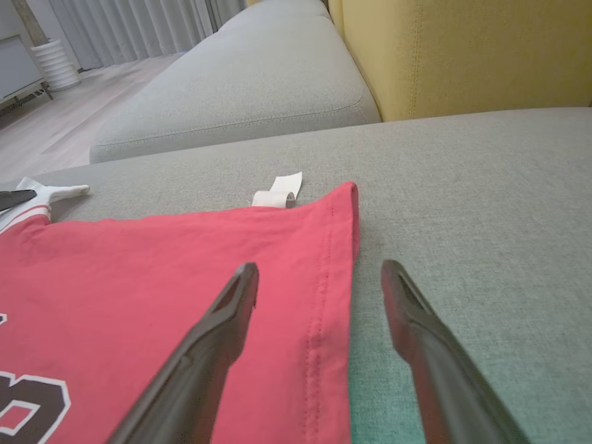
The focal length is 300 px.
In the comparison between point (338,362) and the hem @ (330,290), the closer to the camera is point (338,362).
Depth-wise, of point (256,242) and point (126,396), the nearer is point (126,396).
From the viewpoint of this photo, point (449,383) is 5.9 cm away.
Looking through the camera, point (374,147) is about 29.6 cm away.
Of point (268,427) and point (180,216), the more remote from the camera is point (180,216).
